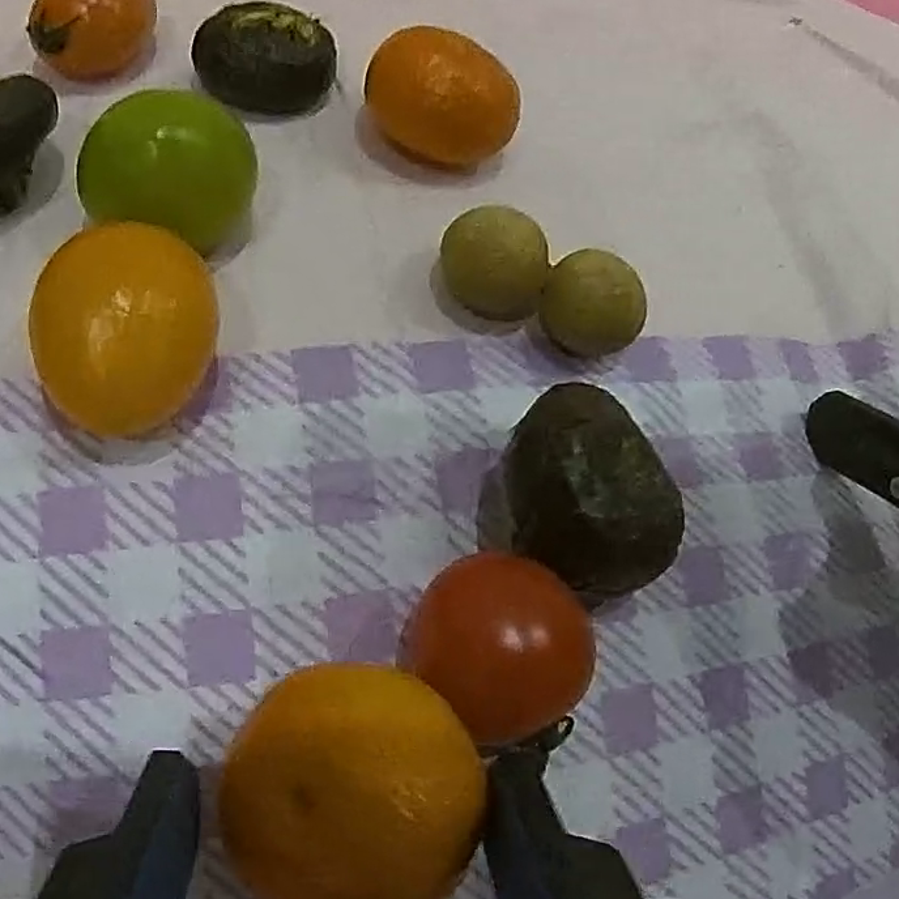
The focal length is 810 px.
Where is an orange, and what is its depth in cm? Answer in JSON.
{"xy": [350, 796], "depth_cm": 10.1}
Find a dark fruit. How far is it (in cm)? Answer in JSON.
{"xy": [264, 59], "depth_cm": 16.7}
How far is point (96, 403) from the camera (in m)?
0.132
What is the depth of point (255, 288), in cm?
16.5
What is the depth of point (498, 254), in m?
0.155
